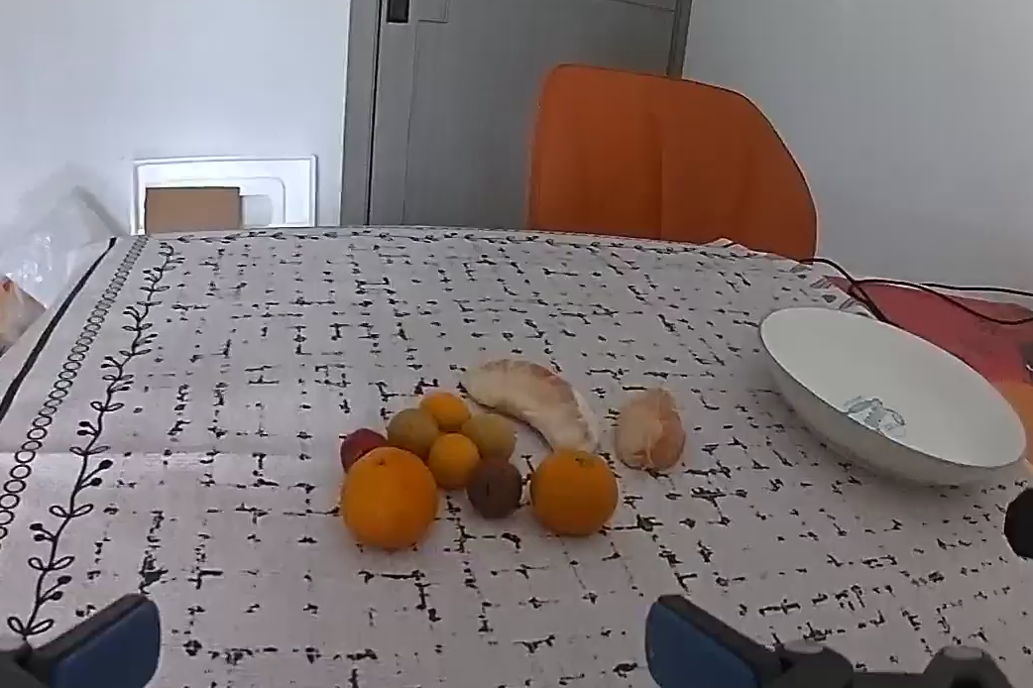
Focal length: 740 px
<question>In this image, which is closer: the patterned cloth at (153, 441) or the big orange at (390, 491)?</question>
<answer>The big orange</answer>
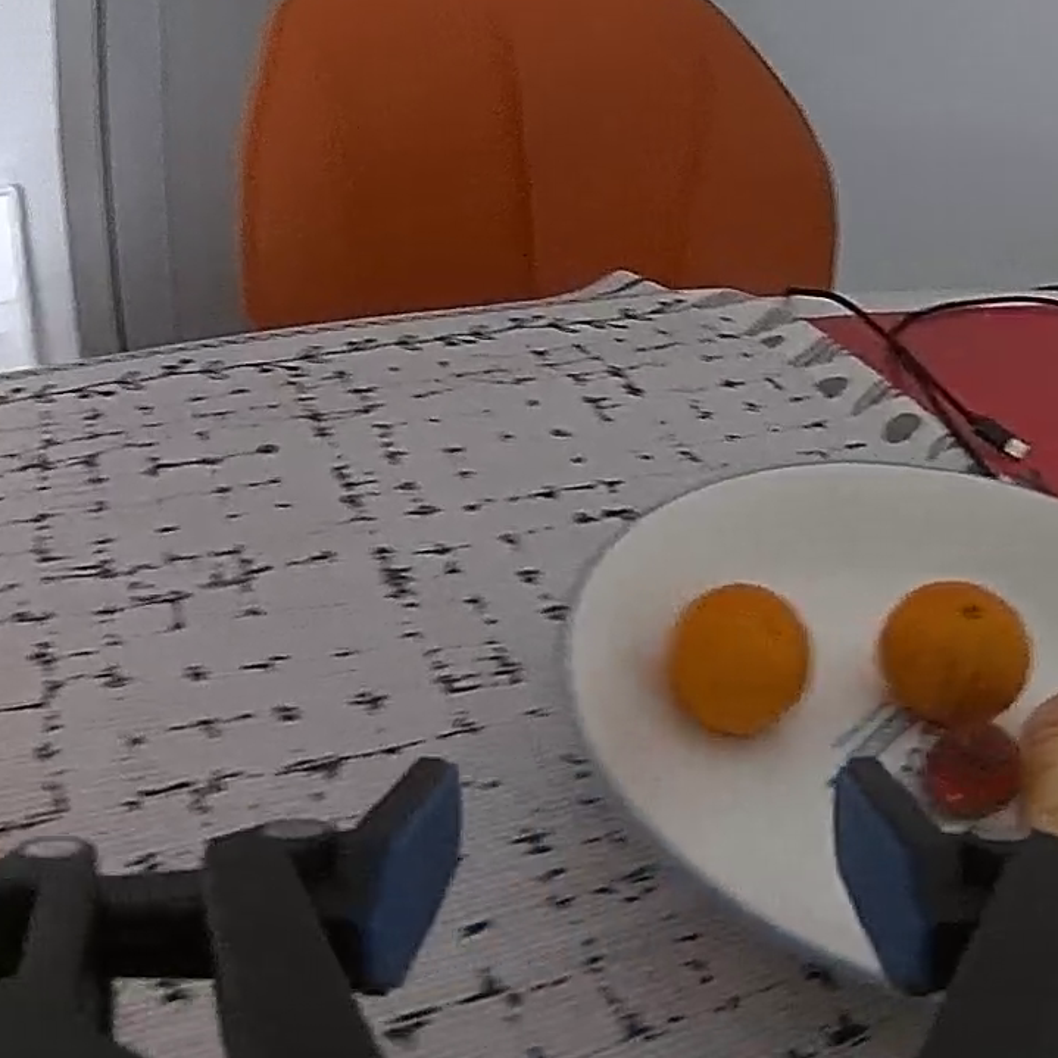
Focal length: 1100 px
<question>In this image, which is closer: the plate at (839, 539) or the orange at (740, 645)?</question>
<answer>The orange</answer>
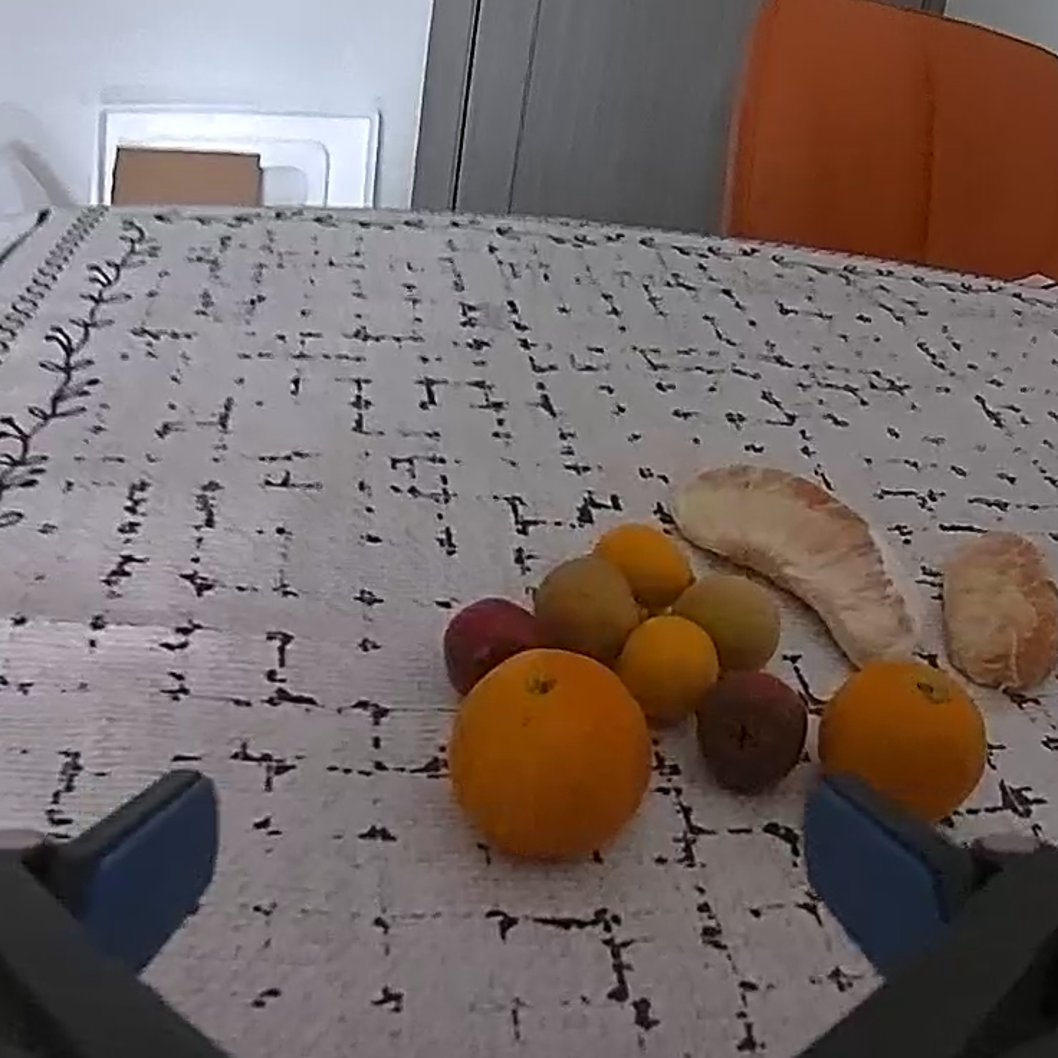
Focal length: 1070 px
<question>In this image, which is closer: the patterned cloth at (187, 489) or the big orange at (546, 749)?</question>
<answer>The big orange</answer>
